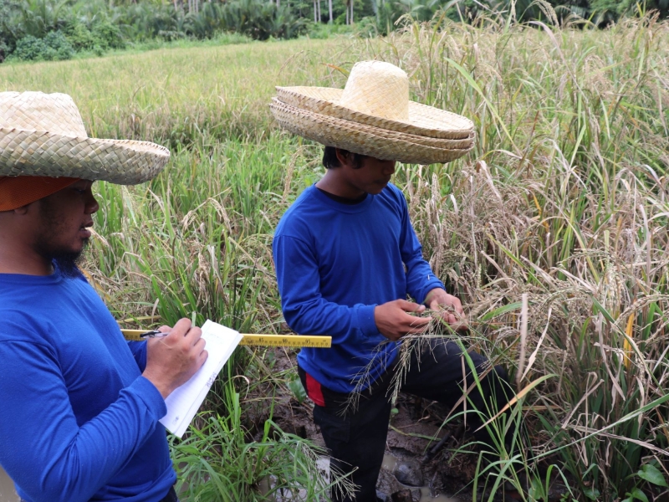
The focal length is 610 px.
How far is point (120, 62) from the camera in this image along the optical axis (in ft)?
41.4

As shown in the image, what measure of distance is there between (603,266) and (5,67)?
15180 millimetres

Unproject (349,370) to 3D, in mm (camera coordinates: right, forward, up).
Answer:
(45, 1890, -370)

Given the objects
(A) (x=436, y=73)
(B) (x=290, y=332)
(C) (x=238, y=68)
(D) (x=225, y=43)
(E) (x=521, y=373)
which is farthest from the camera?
(D) (x=225, y=43)

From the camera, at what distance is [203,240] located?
288cm

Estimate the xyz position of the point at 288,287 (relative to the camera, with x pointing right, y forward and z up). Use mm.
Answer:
(-137, 1790, -107)

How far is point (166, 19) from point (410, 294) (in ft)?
92.3

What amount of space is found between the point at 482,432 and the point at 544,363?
38 centimetres

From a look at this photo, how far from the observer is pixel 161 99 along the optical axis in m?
6.50

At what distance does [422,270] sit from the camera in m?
2.11

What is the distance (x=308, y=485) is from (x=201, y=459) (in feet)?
1.12

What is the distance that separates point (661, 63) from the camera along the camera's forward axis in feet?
12.4

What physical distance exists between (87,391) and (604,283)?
4.91 feet

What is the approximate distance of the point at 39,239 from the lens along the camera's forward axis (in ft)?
3.92

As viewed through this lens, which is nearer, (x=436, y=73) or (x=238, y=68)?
(x=436, y=73)

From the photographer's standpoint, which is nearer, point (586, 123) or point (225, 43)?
point (586, 123)

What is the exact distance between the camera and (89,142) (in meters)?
1.20

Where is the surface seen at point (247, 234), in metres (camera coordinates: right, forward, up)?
(-0.47, 3.25, 0.09)

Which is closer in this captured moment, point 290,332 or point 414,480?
point 414,480

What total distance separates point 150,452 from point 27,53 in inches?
801

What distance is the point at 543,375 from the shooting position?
80.5 inches

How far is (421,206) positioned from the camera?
2914 mm

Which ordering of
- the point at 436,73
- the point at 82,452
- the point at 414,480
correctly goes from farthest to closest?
the point at 436,73
the point at 414,480
the point at 82,452
